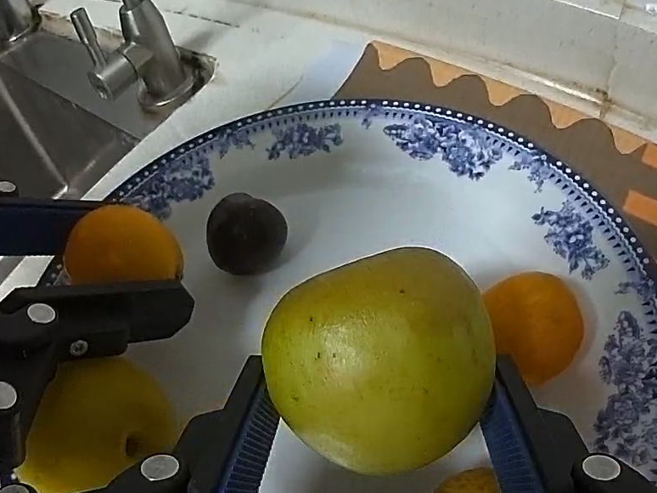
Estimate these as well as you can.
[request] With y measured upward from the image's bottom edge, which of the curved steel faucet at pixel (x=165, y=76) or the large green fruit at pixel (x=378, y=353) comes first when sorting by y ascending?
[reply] The large green fruit
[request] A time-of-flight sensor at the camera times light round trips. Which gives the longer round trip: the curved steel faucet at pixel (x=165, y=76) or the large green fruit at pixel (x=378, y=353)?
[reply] The curved steel faucet
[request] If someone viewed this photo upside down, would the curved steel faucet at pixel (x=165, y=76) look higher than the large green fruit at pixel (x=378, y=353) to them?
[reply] No
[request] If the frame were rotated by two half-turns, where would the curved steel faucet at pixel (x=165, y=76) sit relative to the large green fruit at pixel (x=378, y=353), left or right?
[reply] Left
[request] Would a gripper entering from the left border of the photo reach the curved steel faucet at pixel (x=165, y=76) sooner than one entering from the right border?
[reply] Yes
